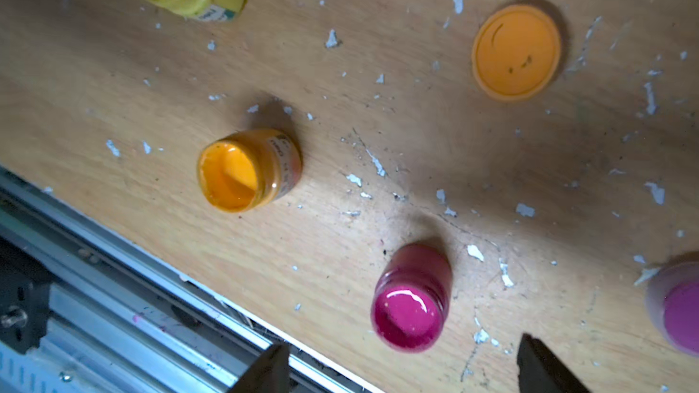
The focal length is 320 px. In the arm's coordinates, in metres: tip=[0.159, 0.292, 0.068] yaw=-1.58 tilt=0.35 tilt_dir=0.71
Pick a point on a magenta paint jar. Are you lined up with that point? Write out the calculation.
Magenta paint jar: pixel (411, 301)
Spot straight below the gripper: (418, 294)
Offset right in the image ≈ -0.003 m
Offset up in the image ≈ -0.003 m
Image right, in the arm's axes = (cos(yaw), sin(yaw)) = (cos(-1.58), sin(-1.58)) = (-0.009, -1.000)
Image up, in the arm's axes = (-sin(yaw), cos(yaw)) = (1.000, -0.009)
Move = offset right * image right + offset up * image up = -0.003 * (-0.009, -1.000) + (-0.003) * (1.000, -0.009) = (-0.003, 0.003) m
Target = tip + move = (0.159, 0.292) + (-0.003, 0.003) = (0.156, 0.295) m
Length of the move = sqrt((-0.003)^2 + 0.003^2) = 0.004 m
Lined up (within 0.02 m)? 0.004 < 0.02, so yes
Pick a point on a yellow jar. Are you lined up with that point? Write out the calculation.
Yellow jar: pixel (249, 166)
Spot straight below the gripper: (418, 294)
Offset right in the image ≈ -0.073 m
Offset up in the image ≈ 0.045 m
Image right, in the arm's axes = (cos(yaw), sin(yaw)) = (cos(-1.58), sin(-1.58)) = (-0.009, -1.000)
Image up, in the arm's axes = (-sin(yaw), cos(yaw)) = (1.000, -0.009)
Move = offset right * image right + offset up * image up = -0.073 * (-0.009, -1.000) + 0.045 * (1.000, -0.009) = (0.046, 0.073) m
Target = tip + move = (0.159, 0.292) + (0.046, 0.073) = (0.205, 0.365) m
Length of the move = sqrt(0.046^2 + 0.073^2) = 0.086 m
Lined up (within 0.02 m)? 0.086 >= 0.02, so no
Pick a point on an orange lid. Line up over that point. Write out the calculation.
Orange lid: pixel (519, 39)
Spot straight below the gripper: (418, 294)
Offset right in the image ≈ 0.032 m
Offset up in the image ≈ 0.092 m
Image right, in the arm's axes = (cos(yaw), sin(yaw)) = (cos(-1.58), sin(-1.58)) = (-0.009, -1.000)
Image up, in the arm's axes = (-sin(yaw), cos(yaw)) = (1.000, -0.009)
Move = offset right * image right + offset up * image up = 0.032 * (-0.009, -1.000) + 0.092 * (1.000, -0.009) = (0.092, -0.033) m
Target = tip + move = (0.159, 0.292) + (0.092, -0.033) = (0.251, 0.259) m
Length of the move = sqrt(0.092^2 + (-0.033)^2) = 0.098 m
Already lined up (within 0.02 m)? 0.098 >= 0.02, so no
